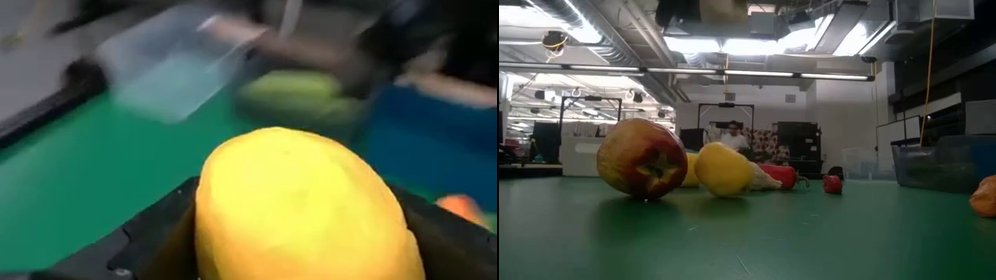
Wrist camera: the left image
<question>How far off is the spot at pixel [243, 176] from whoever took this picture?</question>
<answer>8.0 centimeters</answer>
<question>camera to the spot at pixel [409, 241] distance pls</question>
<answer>7.7 centimeters</answer>
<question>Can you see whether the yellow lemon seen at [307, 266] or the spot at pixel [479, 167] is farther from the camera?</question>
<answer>the spot at pixel [479, 167]</answer>
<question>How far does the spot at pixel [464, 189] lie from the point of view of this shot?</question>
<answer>42.9 centimeters</answer>
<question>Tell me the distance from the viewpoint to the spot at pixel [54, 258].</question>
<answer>37.4 centimeters</answer>
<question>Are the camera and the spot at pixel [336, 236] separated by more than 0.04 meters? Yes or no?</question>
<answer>yes</answer>
